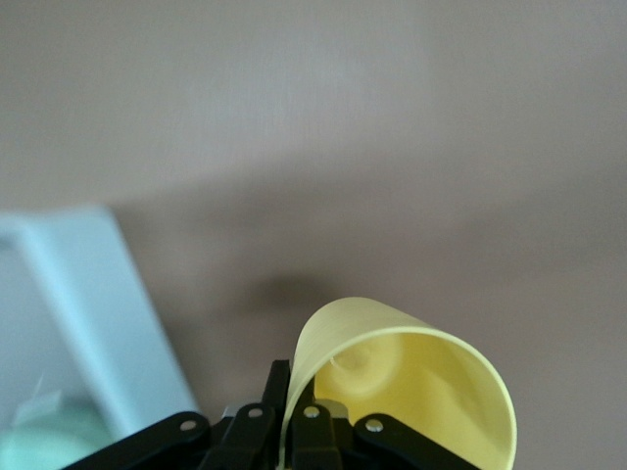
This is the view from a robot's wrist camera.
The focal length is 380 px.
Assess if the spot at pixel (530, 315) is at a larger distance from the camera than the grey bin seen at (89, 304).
Yep.
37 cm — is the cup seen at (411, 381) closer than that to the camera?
Yep.
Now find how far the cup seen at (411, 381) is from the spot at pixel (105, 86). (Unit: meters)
~0.27 m
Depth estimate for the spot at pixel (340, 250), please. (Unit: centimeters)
Approximately 30 cm.
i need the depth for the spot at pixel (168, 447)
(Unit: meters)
Estimated at 0.10 m.
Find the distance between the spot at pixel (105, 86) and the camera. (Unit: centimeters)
The camera is 25 cm from the spot at pixel (105, 86).
